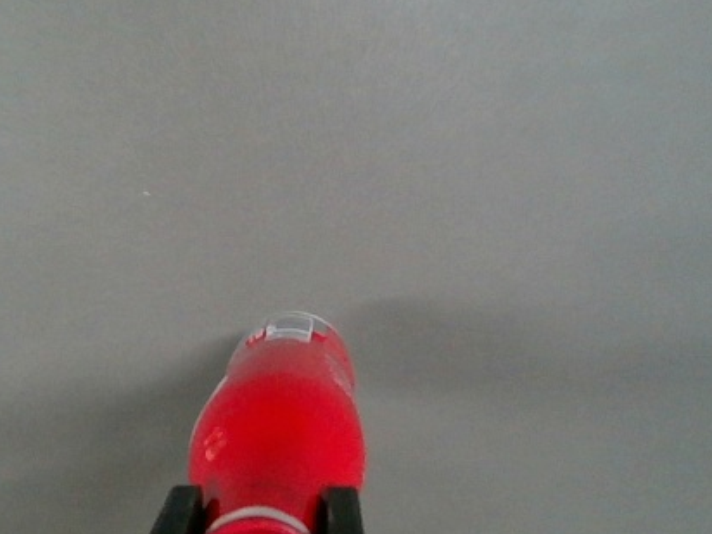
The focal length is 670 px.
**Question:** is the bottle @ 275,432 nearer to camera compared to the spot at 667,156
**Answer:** yes

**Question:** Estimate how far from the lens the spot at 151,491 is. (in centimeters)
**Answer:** approximately 37.1 cm

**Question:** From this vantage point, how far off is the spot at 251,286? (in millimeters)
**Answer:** approximately 364 mm

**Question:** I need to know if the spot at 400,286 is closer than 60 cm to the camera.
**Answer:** yes

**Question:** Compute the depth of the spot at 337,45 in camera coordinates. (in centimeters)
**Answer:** approximately 35.4 cm

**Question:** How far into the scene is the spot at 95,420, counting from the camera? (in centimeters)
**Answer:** approximately 36.2 cm

